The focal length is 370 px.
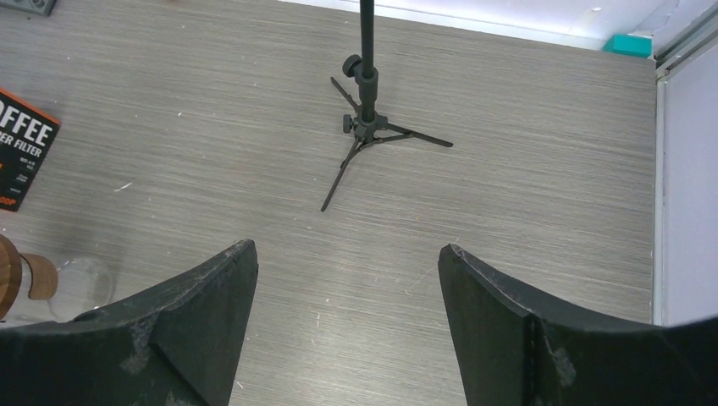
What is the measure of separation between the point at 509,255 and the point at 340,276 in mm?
207

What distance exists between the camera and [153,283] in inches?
17.71

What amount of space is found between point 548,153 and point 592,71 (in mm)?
145

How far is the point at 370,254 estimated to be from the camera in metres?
0.451

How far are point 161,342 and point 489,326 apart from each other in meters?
0.079

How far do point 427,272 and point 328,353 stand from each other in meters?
0.150

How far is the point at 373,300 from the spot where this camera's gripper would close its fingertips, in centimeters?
30.3

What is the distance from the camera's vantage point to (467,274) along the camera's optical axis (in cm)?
11.3

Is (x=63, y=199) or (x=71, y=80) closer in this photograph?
(x=63, y=199)

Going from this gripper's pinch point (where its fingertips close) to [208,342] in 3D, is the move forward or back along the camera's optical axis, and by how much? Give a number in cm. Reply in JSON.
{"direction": "back", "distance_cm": 4.8}

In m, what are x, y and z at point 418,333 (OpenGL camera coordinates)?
(0.075, -0.147, -0.426)

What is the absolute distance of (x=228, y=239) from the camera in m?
0.461

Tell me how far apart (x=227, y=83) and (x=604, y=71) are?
52.8 cm

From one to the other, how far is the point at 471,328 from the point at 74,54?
674 millimetres

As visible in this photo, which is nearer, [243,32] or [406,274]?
[406,274]

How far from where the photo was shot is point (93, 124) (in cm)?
50.8

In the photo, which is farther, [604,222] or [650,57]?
[650,57]

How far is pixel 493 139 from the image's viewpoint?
0.484 metres

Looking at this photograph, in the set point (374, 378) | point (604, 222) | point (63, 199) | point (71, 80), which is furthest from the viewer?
point (71, 80)

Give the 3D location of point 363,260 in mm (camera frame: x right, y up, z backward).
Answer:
(11, -64, -449)

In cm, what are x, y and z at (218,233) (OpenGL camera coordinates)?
(-17.2, -3.3, -46.3)

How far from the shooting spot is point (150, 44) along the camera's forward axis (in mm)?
538

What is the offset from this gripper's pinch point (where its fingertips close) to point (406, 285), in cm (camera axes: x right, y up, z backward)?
(6.6, -7.6, -29.1)

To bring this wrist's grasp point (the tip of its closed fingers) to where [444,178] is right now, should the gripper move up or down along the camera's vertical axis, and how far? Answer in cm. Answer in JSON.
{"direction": "up", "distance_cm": 5.6}

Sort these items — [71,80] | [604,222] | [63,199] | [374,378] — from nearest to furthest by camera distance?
[374,378] < [604,222] < [63,199] < [71,80]

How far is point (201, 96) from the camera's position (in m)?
0.513

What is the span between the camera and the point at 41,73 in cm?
53.1
